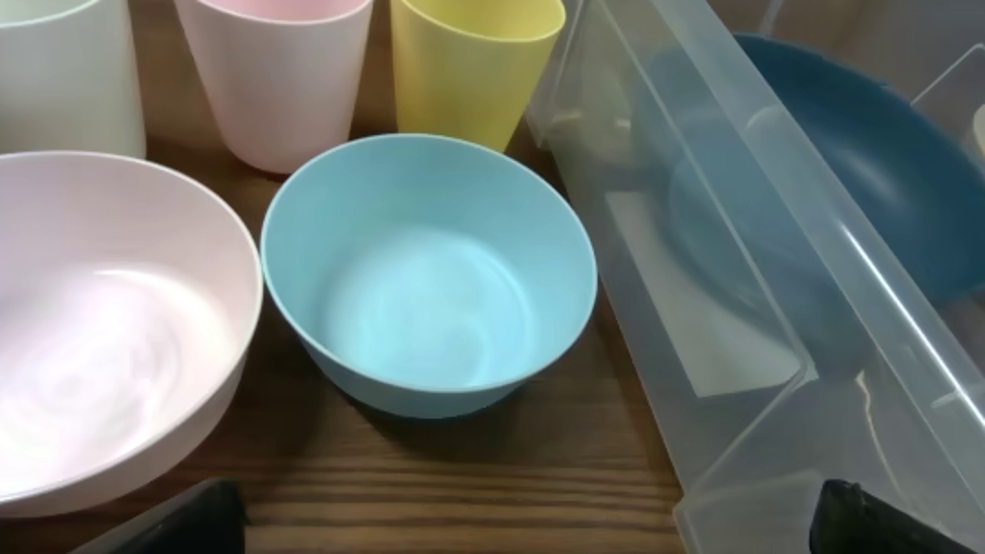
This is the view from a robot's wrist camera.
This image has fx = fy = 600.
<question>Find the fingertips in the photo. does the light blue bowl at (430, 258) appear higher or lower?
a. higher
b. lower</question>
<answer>a.</answer>
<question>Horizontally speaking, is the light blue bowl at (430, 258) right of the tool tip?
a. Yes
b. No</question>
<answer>b.</answer>
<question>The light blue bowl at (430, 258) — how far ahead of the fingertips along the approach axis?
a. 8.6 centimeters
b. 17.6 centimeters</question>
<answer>b.</answer>
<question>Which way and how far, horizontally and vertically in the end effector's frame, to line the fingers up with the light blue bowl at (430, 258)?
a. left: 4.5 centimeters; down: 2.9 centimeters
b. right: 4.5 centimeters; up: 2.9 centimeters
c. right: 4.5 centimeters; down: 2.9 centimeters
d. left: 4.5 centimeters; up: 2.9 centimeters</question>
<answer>a.</answer>
